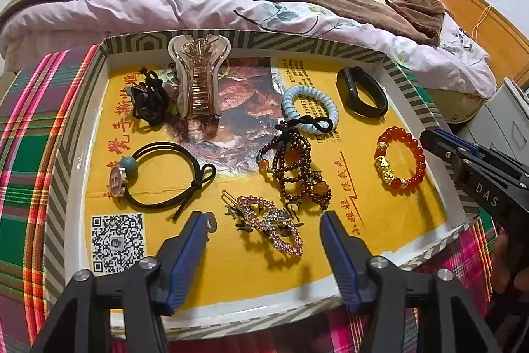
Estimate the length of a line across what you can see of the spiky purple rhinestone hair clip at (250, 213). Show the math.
Real size ≈ 5.7 cm
Edges: (222, 198), (302, 241)
Apparent size = sqrt((302 - 222)^2 + (241 - 198)^2) = 91 px
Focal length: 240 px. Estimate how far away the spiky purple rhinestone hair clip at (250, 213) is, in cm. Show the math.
Depth = focal length * real size / apparent size = 240 * 5.7 / 91 = 15.0 cm
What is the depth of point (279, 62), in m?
0.243
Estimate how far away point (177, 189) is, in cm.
14.5
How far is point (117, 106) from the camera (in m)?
0.170
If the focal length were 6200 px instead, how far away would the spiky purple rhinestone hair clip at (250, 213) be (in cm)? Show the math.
Depth = focal length * real size / apparent size = 6200 * 5.7 / 91 = 388.4 cm
